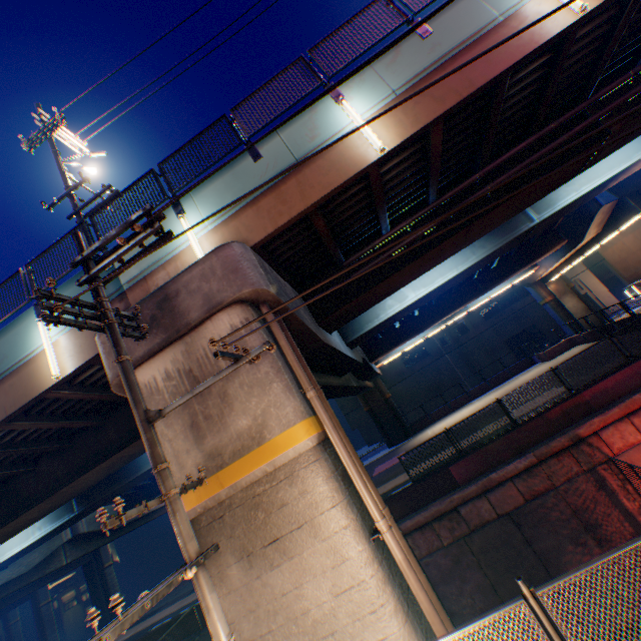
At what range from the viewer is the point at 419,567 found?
5930 millimetres

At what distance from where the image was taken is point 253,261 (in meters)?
7.29

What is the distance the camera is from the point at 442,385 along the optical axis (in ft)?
145

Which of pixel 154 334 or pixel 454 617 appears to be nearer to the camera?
pixel 154 334

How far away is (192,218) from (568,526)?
1657 cm

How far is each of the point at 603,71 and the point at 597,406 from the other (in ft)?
37.4

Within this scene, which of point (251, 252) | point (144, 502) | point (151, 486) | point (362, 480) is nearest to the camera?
point (144, 502)

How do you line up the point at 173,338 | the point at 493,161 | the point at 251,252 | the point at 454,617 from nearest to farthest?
1. the point at 173,338
2. the point at 251,252
3. the point at 493,161
4. the point at 454,617

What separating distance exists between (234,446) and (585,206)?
26175mm

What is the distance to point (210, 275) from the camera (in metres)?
6.98

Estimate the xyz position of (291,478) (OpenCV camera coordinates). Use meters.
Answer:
(-0.52, 2.87, 5.83)

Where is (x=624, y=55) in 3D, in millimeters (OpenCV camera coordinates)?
(8981, -7827, 9469)

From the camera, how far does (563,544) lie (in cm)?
1180

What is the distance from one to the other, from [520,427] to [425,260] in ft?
26.6

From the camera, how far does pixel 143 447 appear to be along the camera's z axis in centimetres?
1277

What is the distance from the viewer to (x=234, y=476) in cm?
604

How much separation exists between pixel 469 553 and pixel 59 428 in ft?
52.0

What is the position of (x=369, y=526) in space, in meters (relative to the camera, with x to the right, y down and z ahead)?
(0.90, 3.80, 5.92)

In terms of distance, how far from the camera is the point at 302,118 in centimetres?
818

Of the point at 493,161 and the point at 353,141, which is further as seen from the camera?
the point at 493,161

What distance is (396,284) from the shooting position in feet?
37.8

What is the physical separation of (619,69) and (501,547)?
54.7 ft
